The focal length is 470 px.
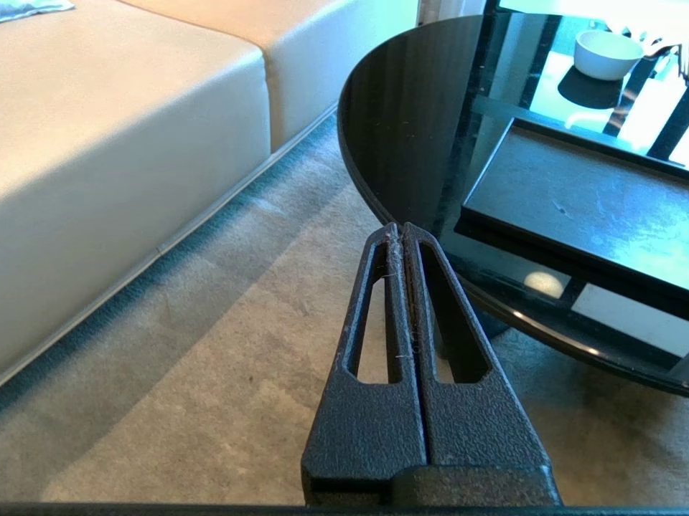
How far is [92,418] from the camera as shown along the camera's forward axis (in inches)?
32.54

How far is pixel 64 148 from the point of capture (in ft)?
2.209

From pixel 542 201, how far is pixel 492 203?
0.066 meters

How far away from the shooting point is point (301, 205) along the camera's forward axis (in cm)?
124.4

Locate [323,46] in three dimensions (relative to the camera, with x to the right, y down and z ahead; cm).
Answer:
(-5.1, -50.9, 114.4)

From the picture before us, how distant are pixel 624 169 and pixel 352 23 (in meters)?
0.840

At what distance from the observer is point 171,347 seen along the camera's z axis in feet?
3.056

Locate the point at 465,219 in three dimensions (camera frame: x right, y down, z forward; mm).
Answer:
(145, -45, 559)

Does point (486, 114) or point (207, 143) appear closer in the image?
point (486, 114)

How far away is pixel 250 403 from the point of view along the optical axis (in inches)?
33.67

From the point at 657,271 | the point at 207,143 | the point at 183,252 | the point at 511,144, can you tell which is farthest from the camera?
the point at 183,252

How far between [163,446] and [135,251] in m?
0.347

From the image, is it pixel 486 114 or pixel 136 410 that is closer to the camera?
pixel 486 114

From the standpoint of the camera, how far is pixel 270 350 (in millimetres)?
935

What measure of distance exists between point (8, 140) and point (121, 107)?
6.27 inches

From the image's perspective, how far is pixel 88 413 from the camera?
835 mm

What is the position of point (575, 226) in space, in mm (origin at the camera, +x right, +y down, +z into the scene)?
(274, -36, 548)

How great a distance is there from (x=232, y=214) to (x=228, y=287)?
0.245 metres

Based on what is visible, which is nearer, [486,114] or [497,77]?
[486,114]

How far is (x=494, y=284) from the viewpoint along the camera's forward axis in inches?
19.23

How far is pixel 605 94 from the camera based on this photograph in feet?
2.618

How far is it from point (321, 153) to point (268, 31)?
0.443 metres

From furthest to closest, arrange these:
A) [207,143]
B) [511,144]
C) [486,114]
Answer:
[207,143] → [486,114] → [511,144]
